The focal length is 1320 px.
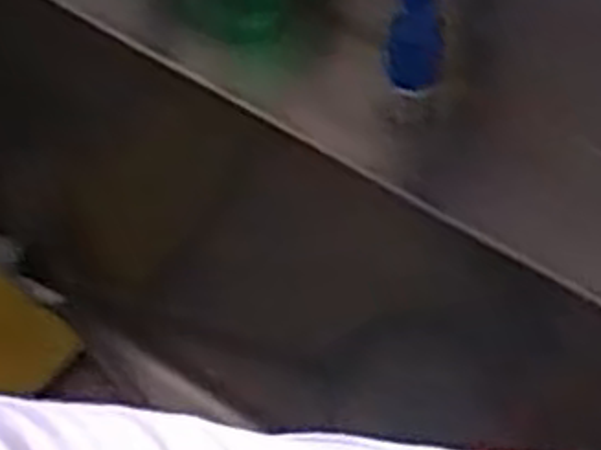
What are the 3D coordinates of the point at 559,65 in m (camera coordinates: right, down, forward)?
(0.135, -0.083, 0.676)

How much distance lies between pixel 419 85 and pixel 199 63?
0.440 ft

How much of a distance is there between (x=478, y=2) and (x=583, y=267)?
0.520ft

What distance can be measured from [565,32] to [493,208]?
0.111 m

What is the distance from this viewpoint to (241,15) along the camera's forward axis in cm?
78.5

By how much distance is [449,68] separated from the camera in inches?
27.66

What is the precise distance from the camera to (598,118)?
0.683 m

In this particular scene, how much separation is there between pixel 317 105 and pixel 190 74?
0.252 feet

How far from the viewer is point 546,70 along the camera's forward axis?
0.680 meters

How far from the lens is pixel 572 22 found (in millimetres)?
654

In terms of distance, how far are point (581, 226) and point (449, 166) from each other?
0.261ft

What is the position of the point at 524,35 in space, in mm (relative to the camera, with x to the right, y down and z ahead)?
(116, -98, 673)

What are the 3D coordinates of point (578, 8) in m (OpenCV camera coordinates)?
(0.138, -0.108, 0.645)

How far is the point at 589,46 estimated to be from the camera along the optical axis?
0.661 metres

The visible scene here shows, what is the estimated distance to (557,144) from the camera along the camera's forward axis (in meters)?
0.699

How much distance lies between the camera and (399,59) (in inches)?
27.71

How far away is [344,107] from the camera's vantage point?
0.731 m
